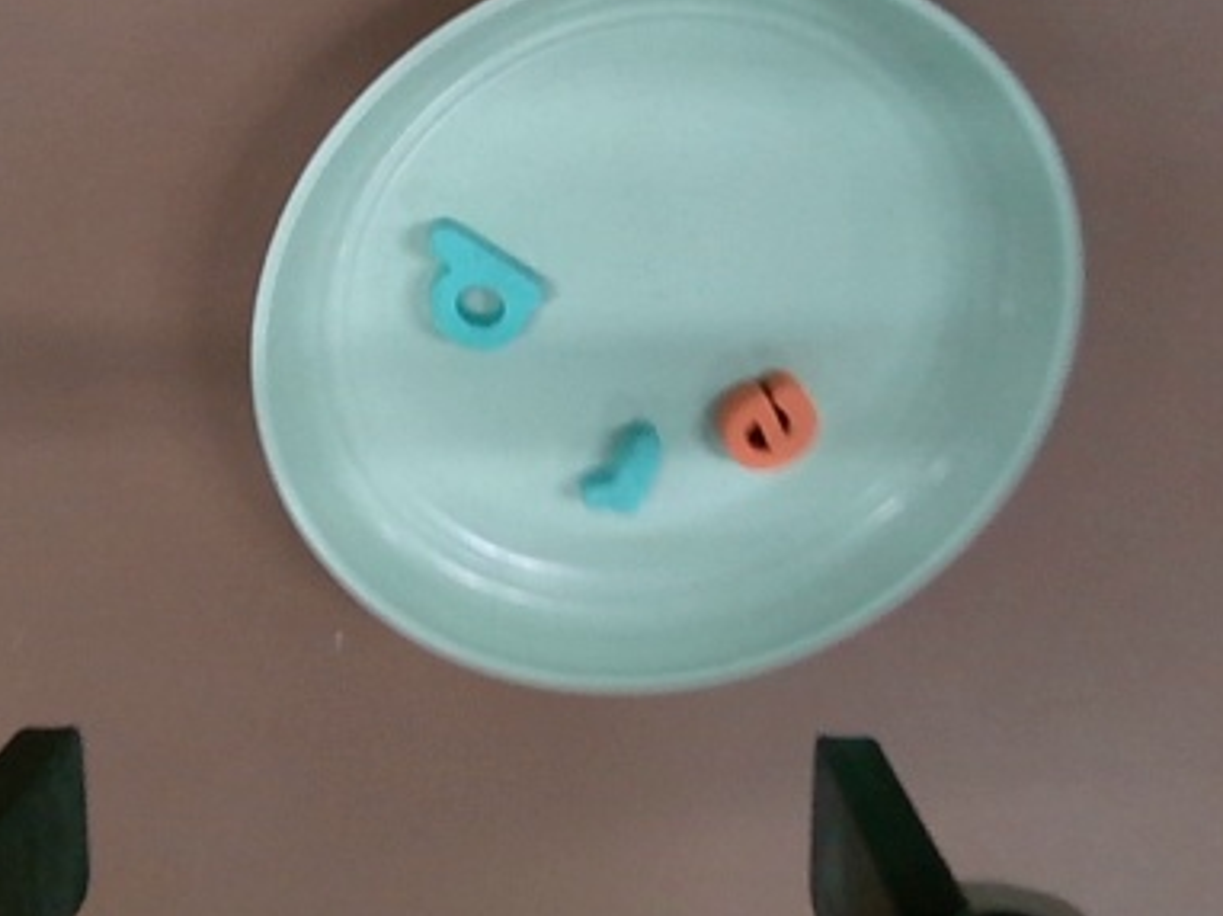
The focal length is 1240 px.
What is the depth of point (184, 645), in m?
0.347
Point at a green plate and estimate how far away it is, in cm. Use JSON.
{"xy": [920, 180], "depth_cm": 30.3}
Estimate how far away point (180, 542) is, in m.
0.332
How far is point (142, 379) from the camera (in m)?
0.310
